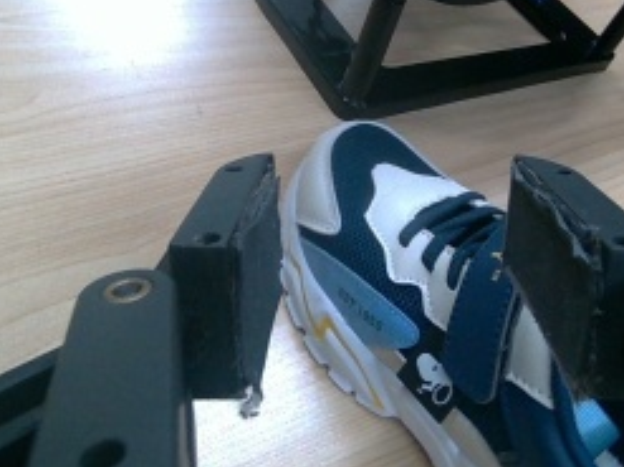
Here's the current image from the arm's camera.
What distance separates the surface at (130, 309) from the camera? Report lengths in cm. 7.3 centimeters
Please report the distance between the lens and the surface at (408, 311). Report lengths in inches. 7.8 inches
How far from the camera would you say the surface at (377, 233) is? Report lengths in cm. 20.9 centimeters
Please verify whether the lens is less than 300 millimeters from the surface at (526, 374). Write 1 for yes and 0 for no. 1
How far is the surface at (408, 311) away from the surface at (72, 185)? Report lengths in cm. 15.7 centimeters
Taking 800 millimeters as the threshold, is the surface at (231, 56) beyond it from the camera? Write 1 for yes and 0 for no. 0
